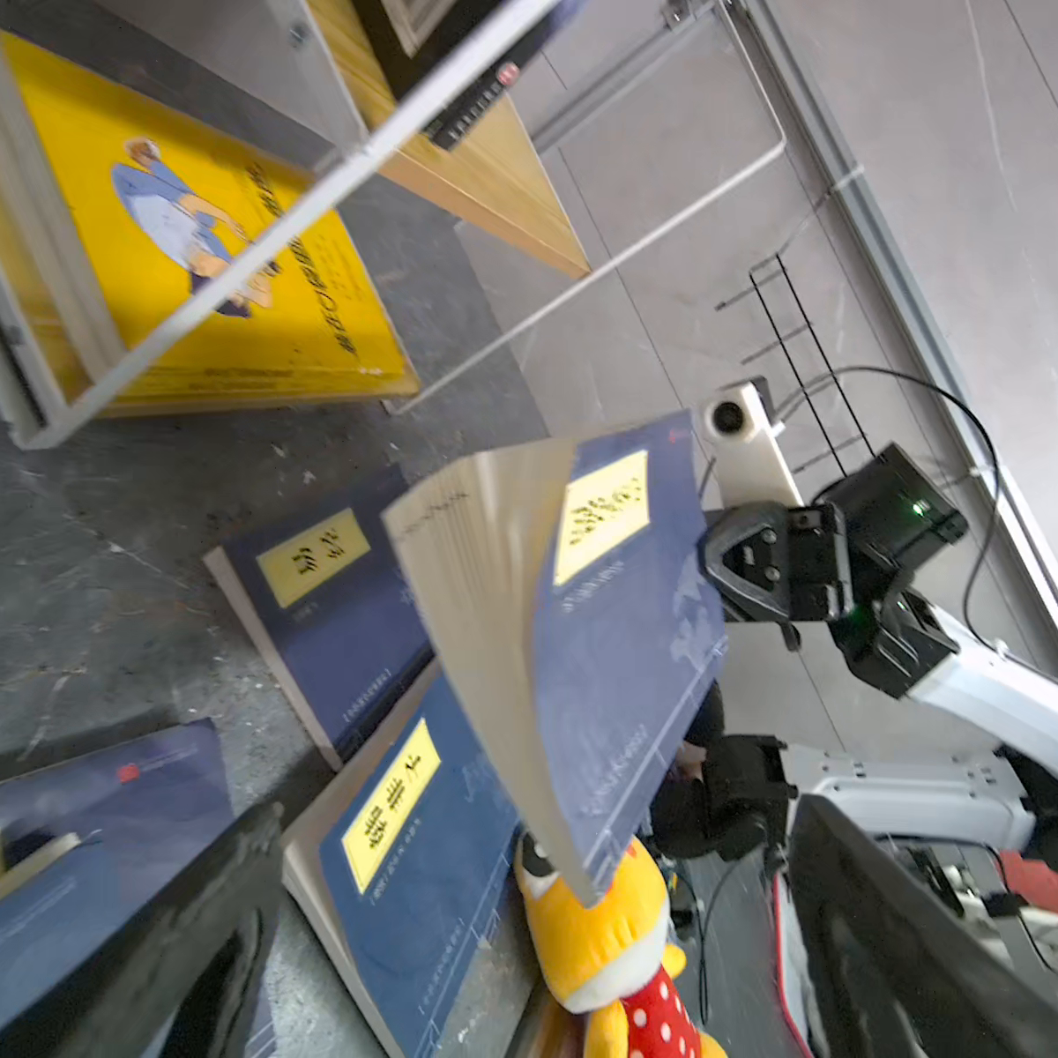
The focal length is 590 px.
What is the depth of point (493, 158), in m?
0.326
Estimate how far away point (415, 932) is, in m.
0.307
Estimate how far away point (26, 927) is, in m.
0.178
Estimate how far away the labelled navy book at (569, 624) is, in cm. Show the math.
Physical size ~ 12.9 cm
Edge pixels: (532, 443), (618, 857)
Size in pixels = sqrt((618 - 532)**2 + (857 - 443)**2) = 423 px
Depth = focal length * physical size / size in pixels = 590 * 12.9 / 423 = 18.0 cm
